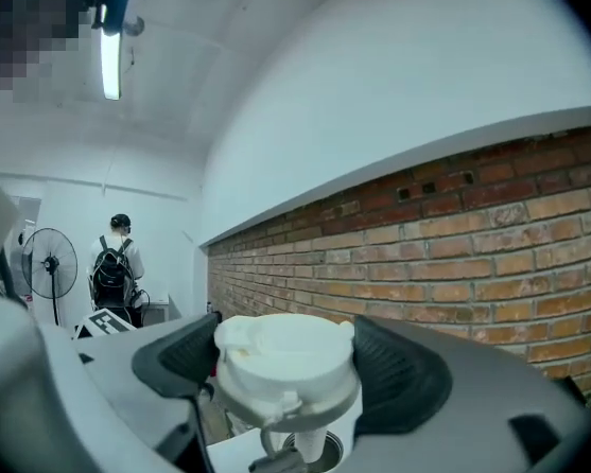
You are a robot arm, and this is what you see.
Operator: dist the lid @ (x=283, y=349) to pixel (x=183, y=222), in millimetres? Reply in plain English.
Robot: Around 2476 millimetres, point to point.
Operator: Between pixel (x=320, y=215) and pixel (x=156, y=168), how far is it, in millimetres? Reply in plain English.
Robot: roughly 2532 millimetres
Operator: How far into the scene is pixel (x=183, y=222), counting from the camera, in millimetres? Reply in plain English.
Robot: The camera is 1958 millimetres from pixel (x=183, y=222).
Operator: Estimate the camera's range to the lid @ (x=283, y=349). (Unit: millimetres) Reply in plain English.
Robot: Close to 72 millimetres.
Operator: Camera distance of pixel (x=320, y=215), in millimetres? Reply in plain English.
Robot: Estimated at 668 millimetres.
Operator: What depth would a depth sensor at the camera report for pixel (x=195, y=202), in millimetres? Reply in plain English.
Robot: Its depth is about 2118 millimetres.
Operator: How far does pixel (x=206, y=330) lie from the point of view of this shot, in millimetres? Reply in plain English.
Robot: Looks like 71 millimetres.
